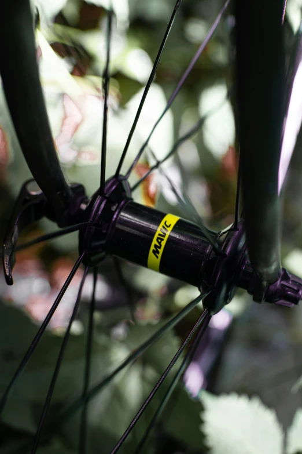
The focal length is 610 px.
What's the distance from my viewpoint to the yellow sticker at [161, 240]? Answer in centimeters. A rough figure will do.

Approximately 32 cm

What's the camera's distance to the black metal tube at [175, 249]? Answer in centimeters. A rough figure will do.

Approximately 32 cm

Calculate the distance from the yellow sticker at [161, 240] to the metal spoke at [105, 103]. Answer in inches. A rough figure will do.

Approximately 3 in

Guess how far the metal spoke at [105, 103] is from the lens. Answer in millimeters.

Approximately 295 mm

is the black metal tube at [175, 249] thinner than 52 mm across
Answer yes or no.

Yes

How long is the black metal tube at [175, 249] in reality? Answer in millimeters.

Approximately 52 mm

